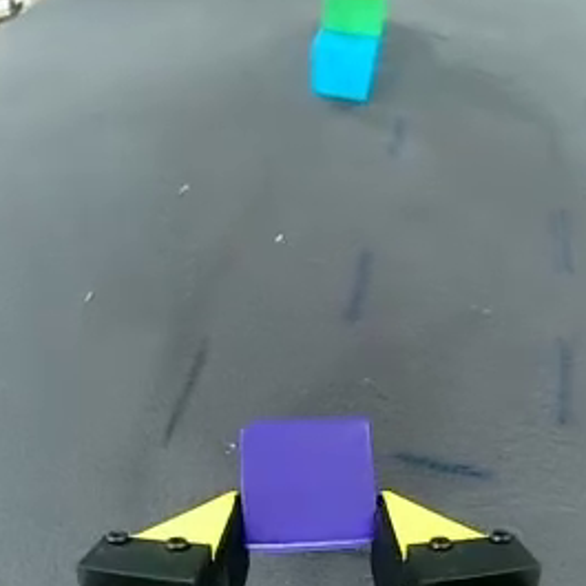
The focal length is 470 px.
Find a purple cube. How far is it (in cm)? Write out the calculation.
Pixel: (304, 467)
Endpoints: (239, 487), (374, 481)
Size in pixels = sqrt((374 - 239)^2 + (487 - 481)^2) = 135 px
Physical size ≈ 2.9 cm
Depth = focal length * physical size / size in pixels = 470 * 2.9 / 135 = 10.1 cm
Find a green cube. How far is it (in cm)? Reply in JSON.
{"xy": [352, 14], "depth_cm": 18.8}
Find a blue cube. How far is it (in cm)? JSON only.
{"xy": [343, 58], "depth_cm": 20.7}
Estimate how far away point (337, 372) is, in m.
0.156
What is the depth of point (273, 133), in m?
0.208
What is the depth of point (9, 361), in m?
0.151
